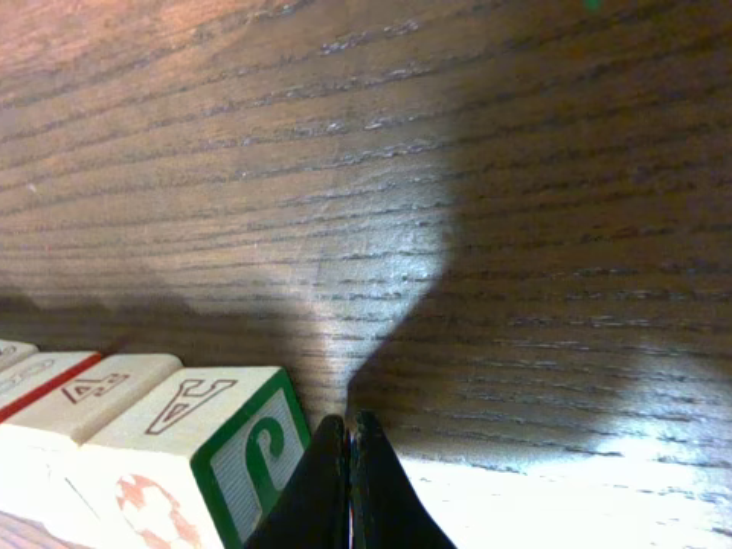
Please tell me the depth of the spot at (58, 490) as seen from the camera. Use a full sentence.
Relative to the camera, the spot at (58, 490) sits at a depth of 10.2cm.

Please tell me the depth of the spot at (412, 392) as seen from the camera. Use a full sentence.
Relative to the camera, the spot at (412, 392) sits at a depth of 9.0cm.

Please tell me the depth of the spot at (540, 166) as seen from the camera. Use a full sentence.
Relative to the camera, the spot at (540, 166) sits at a depth of 6.8cm.

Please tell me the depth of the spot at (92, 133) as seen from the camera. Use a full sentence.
Relative to the camera, the spot at (92, 133) sits at a depth of 10.0cm.

